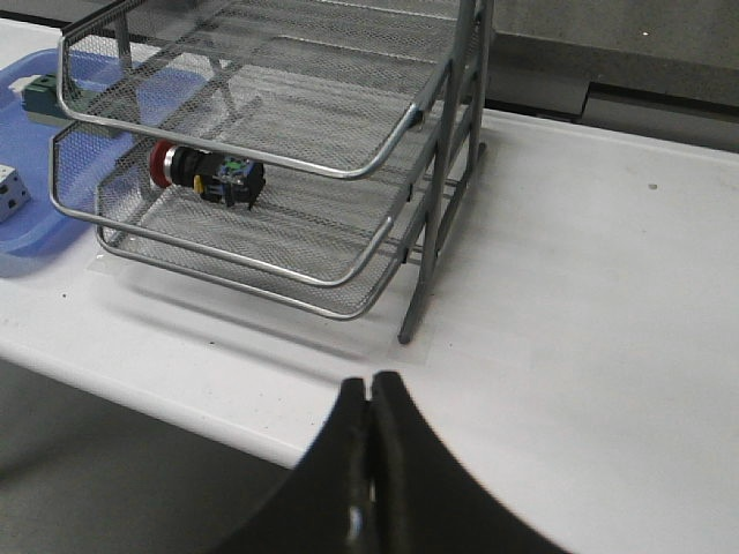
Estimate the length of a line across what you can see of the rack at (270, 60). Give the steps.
True size ≈ 36.4 cm
Edge pixels: (53, 148), (473, 173)
Size in the image = √((473 - 53)² + (173 - 148)²) = 421 px
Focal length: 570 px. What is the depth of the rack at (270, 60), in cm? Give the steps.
Distance from the camera = focal length · true size / size in the image = 570 · 36.4 / 421 = 49.3 cm
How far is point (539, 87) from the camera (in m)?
0.639
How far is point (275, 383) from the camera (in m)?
0.421
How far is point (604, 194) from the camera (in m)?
0.570
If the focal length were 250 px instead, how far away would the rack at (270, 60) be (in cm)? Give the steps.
Distance from the camera = focal length · true size / size in the image = 250 · 36.4 / 421 = 21.6 cm
